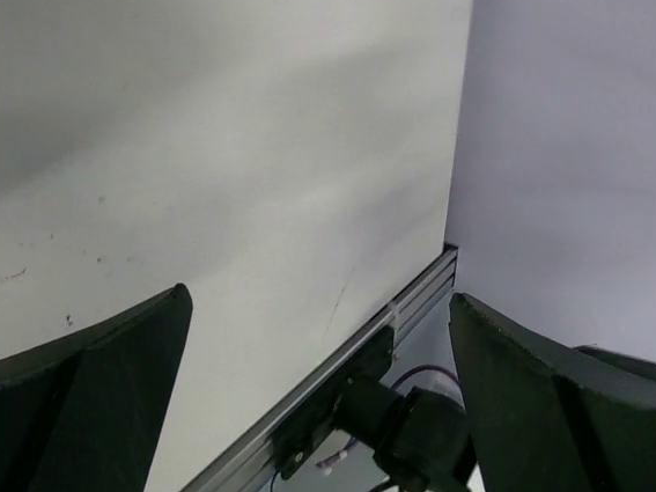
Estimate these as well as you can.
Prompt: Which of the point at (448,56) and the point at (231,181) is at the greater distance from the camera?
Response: The point at (448,56)

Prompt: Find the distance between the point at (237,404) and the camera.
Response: 0.356 metres

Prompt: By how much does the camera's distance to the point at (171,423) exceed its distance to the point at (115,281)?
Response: 0.066 metres

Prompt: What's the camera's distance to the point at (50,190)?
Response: 0.199 metres

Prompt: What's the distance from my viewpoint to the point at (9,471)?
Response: 0.070 metres

